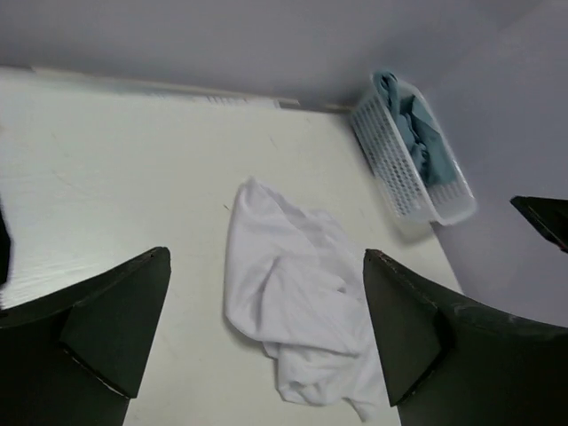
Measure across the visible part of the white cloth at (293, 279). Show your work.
Physical span ≈ 28.9 cm
Edge pixels: (280, 195), (313, 404)
Span in the image = sqrt((313 - 280)^2 + (404 - 195)^2) = 212 px
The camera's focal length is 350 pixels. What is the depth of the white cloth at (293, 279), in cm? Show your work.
Distance = focal length * physical span / span in the image = 350 * 28.9 / 212 = 47.7 cm
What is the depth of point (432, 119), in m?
0.862
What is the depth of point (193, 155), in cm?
47.3
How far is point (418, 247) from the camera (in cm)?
77.4
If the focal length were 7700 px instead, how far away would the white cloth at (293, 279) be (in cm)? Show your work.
Distance = focal length * physical span / span in the image = 7700 * 28.9 / 212 = 1049.7 cm
